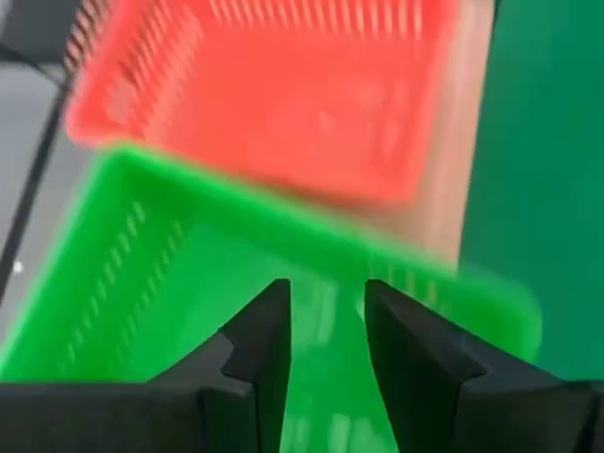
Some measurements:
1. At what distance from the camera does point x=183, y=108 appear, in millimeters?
226 millimeters.
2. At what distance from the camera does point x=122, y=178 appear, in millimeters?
161 millimeters.
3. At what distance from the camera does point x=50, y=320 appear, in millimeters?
152 millimeters.
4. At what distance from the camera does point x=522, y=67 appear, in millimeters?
238 millimeters.
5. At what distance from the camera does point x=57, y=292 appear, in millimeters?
152 millimeters.
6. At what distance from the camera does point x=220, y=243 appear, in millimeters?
201 millimeters.
